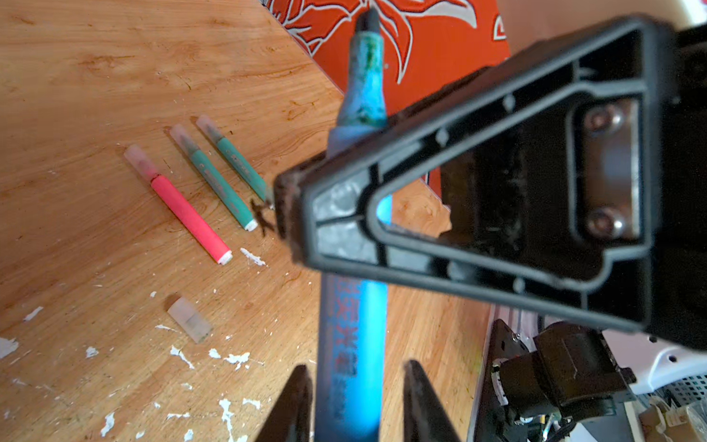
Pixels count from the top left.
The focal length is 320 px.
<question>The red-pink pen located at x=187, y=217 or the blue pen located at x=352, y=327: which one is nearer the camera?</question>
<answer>Going with the blue pen.</answer>
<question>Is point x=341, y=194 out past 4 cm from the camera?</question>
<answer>yes</answer>
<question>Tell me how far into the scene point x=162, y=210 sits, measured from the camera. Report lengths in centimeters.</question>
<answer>I'd estimate 30.0 cm.</answer>
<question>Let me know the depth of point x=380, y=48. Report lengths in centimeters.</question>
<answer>Somewhere near 7.0 cm.</answer>
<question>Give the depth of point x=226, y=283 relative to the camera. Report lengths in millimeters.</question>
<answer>It's roughly 302 mm from the lens.</answer>
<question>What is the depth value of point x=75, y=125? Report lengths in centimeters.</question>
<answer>Close to 29.0 cm.</answer>
